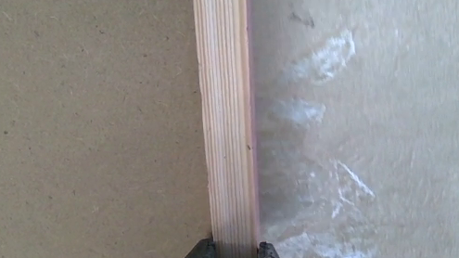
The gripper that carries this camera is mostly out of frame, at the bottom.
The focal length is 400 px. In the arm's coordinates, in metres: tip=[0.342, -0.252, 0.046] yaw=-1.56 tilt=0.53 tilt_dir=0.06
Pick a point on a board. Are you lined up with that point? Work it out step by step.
Board: at (27, 125)
Where the gripper would land: (237, 249)
Offset right in the picture ~ -0.084 m
Offset up in the picture ~ 0.042 m
Picture right, in the arm's axes = (cos(yaw), sin(yaw)) = (cos(-1.56), sin(-1.56)) = (0.011, -1.000)
Picture up, in the arm's axes = (-sin(yaw), cos(yaw)) = (1.000, 0.011)
Move = offset right * picture right + offset up * picture up = -0.084 * (0.011, -1.000) + 0.042 * (1.000, 0.011) = (0.041, 0.084) m
New position = tip + move = (0.342, -0.252) + (0.041, 0.084) = (0.383, -0.168) m
Distance to move = sqrt(0.041**2 + 0.084**2) = 0.093 m
Lined up (within 0.02 m)? 0.093 >= 0.02, so no
